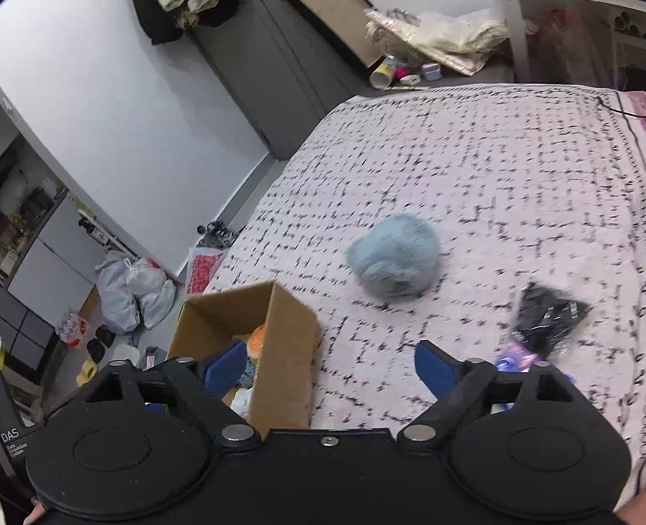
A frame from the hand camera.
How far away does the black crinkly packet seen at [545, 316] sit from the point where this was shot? 0.206 m or so.
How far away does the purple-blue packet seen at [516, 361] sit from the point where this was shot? 0.210 m or so.
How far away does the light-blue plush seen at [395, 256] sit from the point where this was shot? 0.289 m or so.
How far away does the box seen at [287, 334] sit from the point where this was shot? 0.297 m or so.
